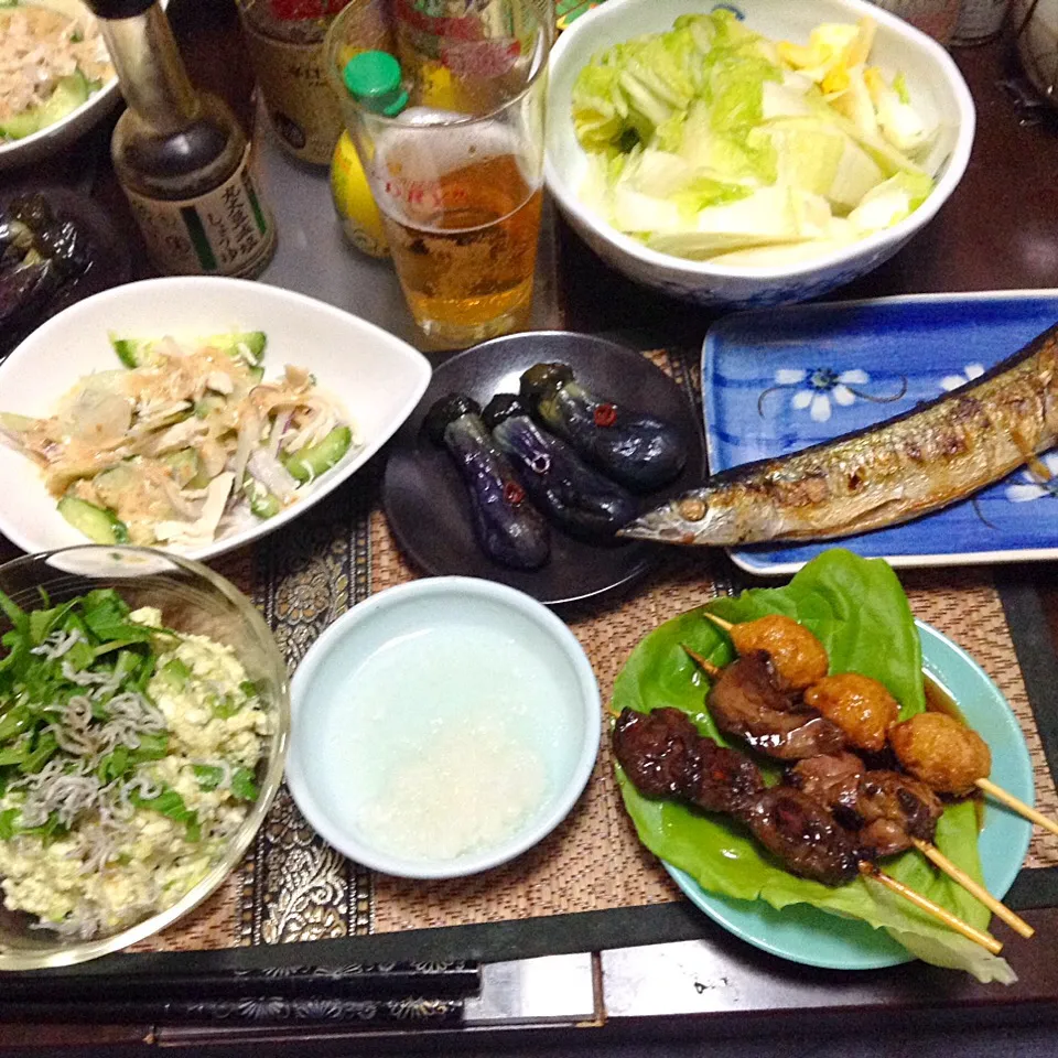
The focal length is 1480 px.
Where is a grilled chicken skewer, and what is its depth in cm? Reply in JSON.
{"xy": [753, 805], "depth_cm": 49.1}
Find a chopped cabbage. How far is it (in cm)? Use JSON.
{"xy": [748, 141], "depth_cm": 62.1}
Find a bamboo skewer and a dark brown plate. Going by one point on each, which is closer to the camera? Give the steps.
Bamboo skewer: pixel (918, 843), depth ≈ 48.0 cm
Dark brown plate: pixel (444, 492), depth ≈ 58.0 cm
Compare the depths: 48.0 < 58.0
Closer: bamboo skewer
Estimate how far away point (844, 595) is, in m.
0.530
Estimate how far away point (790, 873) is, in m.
0.489
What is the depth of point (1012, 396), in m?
0.573
